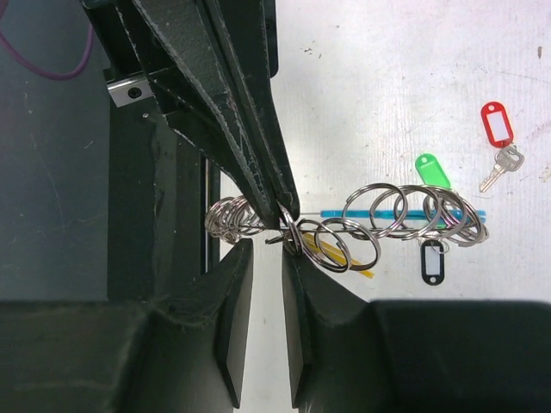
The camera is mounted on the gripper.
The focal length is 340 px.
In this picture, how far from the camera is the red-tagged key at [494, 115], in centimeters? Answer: 34.8 cm.
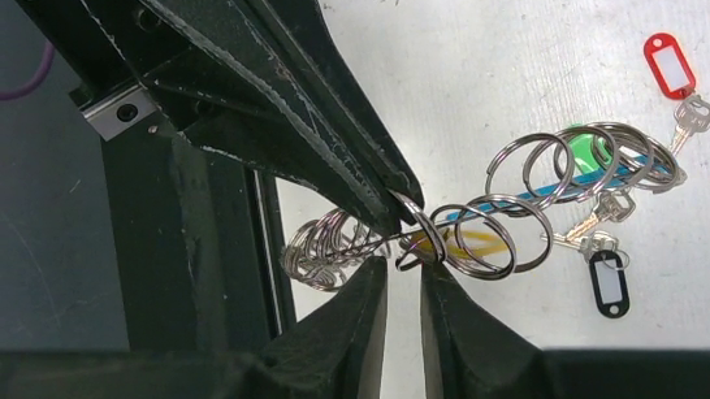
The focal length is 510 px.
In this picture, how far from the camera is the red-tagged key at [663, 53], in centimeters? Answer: 35.3 cm.
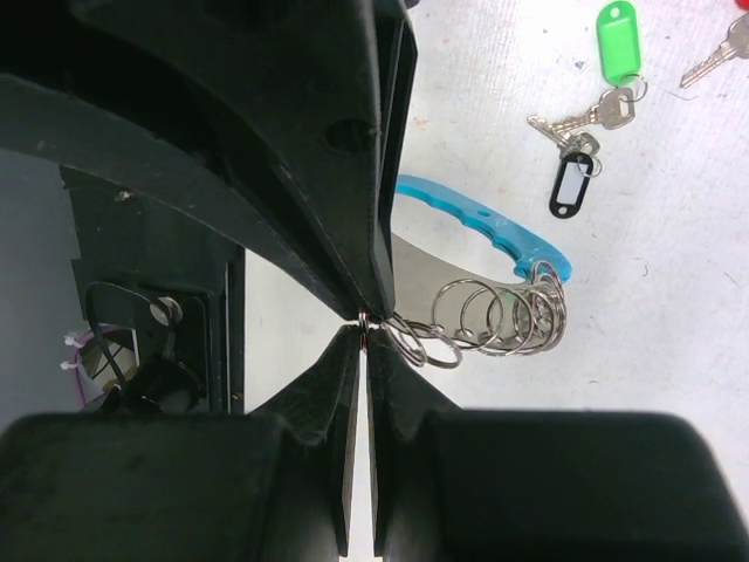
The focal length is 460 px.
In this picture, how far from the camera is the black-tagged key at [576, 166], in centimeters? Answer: 32.0 cm.
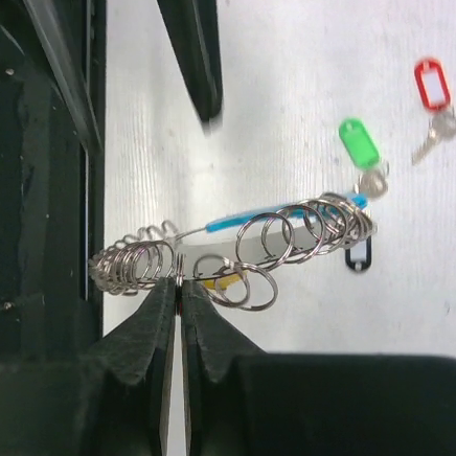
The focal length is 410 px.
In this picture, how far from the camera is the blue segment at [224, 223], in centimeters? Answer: 38.1 cm.
